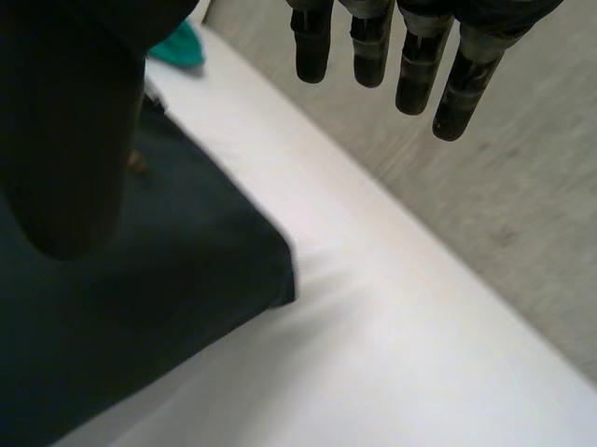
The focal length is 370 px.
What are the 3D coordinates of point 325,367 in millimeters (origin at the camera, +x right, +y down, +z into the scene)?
(20, 101, 252)

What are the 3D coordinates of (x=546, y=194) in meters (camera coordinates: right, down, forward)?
(0.345, -0.036, 0.501)

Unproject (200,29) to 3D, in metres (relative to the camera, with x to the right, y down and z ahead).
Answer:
(-0.206, -0.414, 0.788)

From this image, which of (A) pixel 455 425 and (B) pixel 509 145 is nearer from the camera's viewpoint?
(A) pixel 455 425

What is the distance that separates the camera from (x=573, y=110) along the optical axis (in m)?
0.47

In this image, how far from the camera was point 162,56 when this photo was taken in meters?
0.49

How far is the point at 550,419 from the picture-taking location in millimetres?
360

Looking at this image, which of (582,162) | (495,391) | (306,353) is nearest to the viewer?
(306,353)

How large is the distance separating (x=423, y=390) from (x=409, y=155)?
16.23 inches

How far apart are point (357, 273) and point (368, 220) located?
13.8 cm

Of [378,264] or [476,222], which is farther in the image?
[476,222]

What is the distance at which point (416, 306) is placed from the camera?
382 mm

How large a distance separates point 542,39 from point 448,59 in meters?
0.12

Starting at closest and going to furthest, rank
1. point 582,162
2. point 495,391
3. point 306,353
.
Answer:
point 306,353
point 495,391
point 582,162

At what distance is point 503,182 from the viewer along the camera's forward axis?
1.740ft

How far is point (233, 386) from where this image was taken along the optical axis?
20.6 centimetres

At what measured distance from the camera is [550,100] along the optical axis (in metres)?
0.49

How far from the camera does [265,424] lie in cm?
19.9

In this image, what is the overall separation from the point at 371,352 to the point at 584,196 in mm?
393

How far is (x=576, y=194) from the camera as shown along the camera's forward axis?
1.576 ft

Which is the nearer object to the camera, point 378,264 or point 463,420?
point 463,420

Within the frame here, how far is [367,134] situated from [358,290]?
38.1 cm

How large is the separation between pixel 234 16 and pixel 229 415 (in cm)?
83.2
